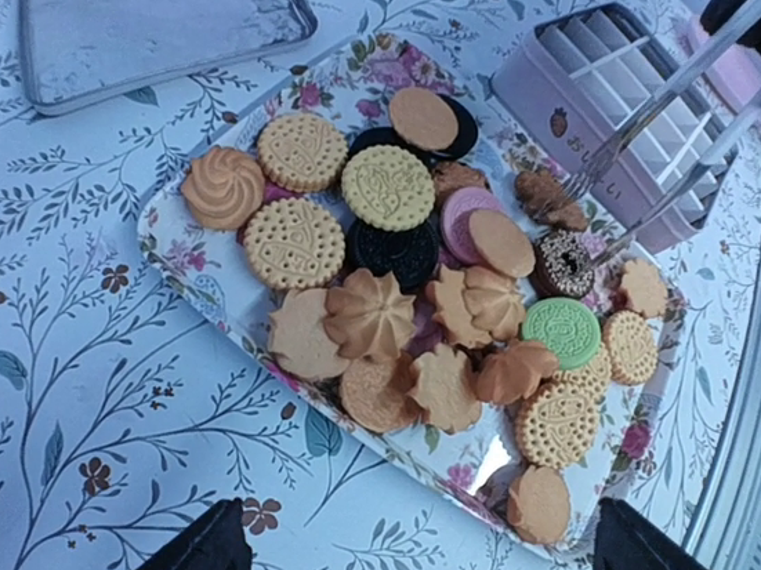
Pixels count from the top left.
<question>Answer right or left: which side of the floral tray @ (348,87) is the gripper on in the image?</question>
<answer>right</answer>
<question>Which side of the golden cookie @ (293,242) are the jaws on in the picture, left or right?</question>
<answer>right</answer>
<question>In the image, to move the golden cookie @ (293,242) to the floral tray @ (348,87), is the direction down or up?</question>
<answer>up</answer>
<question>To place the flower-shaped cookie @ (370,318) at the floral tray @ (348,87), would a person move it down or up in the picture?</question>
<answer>up</answer>
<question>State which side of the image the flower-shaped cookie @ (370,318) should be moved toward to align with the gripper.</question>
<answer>right</answer>
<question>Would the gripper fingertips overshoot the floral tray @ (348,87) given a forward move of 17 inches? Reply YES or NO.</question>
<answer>YES</answer>
